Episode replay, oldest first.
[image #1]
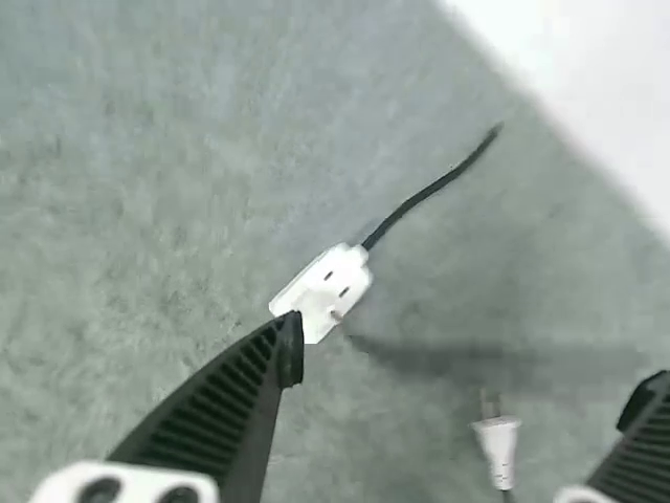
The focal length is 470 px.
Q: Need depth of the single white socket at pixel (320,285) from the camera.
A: Maybe 250 millimetres.
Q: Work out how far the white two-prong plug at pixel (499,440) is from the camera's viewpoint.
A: About 276 millimetres from the camera.
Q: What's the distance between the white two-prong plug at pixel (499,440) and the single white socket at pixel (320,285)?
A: Estimated: 140 millimetres.
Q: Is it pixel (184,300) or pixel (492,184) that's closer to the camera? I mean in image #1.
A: The nearer one is pixel (184,300).
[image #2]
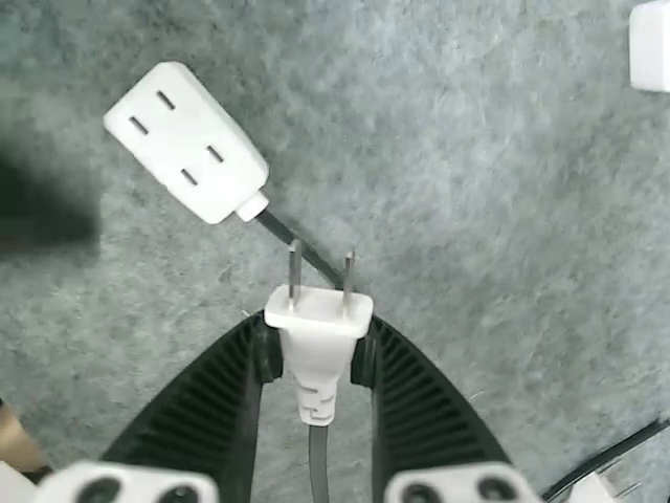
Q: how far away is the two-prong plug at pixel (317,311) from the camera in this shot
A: The depth is 120 millimetres.
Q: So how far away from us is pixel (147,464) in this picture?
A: I'd say 78 millimetres.
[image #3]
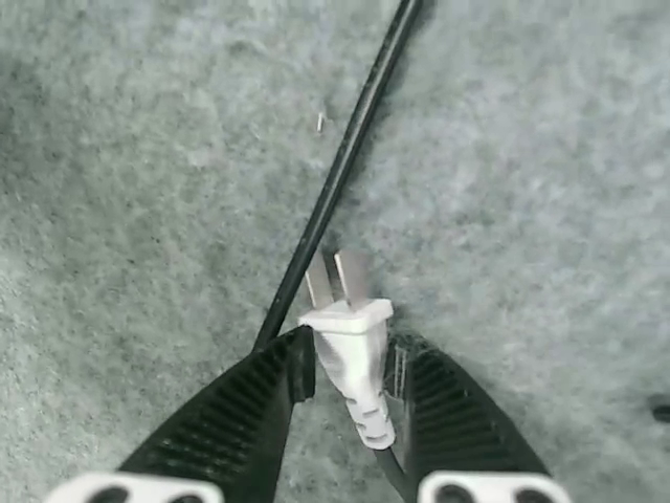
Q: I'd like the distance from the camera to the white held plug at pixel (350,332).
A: I'd estimate 118 millimetres.
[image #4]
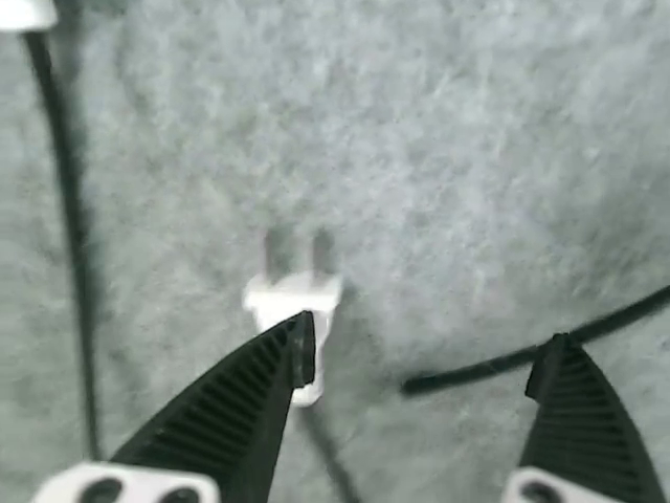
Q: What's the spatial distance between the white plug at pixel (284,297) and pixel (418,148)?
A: My estimate is 51 millimetres.
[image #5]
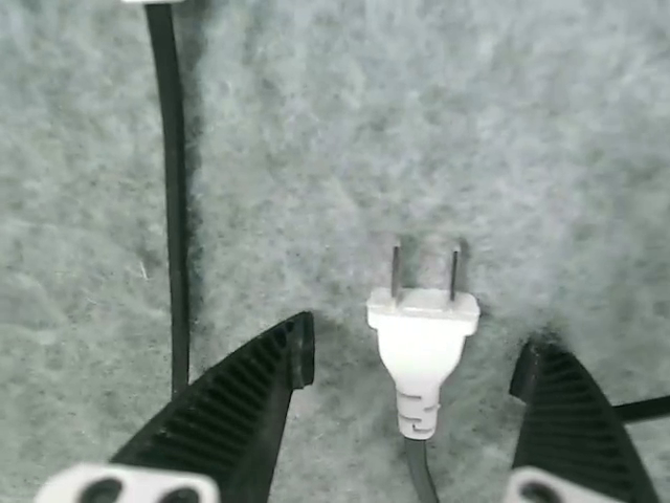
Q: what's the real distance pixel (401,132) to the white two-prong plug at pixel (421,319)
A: Best guess: 42 millimetres.
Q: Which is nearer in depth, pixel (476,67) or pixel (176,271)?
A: Pixel (476,67).
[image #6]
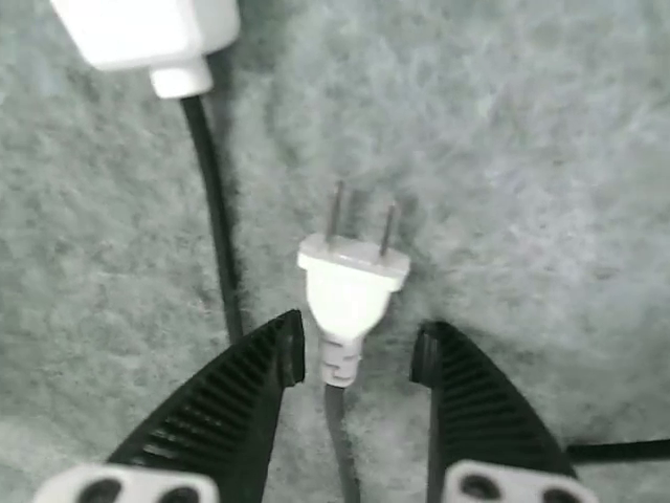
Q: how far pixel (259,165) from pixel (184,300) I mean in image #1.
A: Around 80 millimetres, point to point.
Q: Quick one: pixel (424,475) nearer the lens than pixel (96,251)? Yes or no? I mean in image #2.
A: Yes.
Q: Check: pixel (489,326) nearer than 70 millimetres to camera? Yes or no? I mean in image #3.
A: No.
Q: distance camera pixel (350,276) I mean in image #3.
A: 127 millimetres from the camera.
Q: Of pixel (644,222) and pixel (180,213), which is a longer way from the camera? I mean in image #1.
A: That would be pixel (644,222).
